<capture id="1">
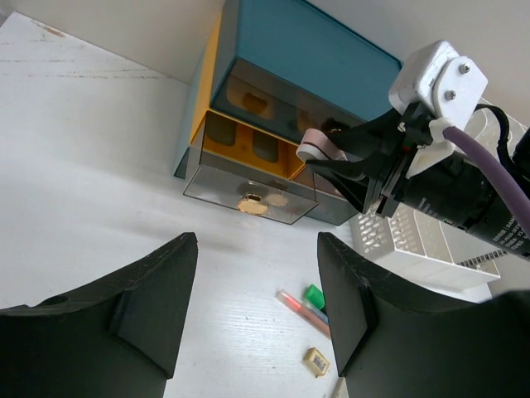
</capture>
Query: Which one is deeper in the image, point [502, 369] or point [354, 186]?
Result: point [354, 186]
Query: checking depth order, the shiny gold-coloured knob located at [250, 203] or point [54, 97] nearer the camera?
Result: shiny gold-coloured knob located at [250, 203]
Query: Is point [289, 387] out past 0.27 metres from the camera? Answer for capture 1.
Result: Yep.
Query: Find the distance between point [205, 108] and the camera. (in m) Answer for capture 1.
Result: 0.394
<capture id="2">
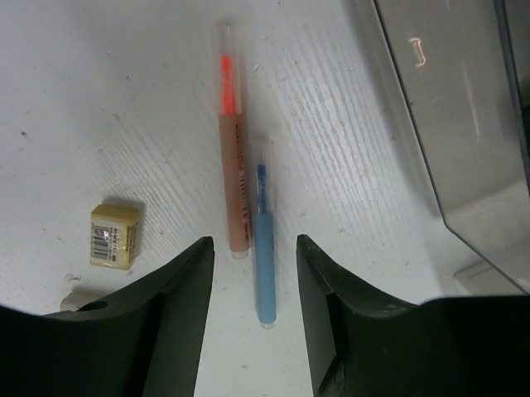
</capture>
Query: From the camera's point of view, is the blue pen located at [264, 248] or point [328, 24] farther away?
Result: blue pen located at [264, 248]
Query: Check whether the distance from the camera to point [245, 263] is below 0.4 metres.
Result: Yep.
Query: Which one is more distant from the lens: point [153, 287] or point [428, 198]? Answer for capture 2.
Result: point [428, 198]
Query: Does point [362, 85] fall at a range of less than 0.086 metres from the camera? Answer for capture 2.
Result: Nope.
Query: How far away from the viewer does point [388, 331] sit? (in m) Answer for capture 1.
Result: 0.060
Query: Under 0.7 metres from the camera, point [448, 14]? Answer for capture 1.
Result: Yep.
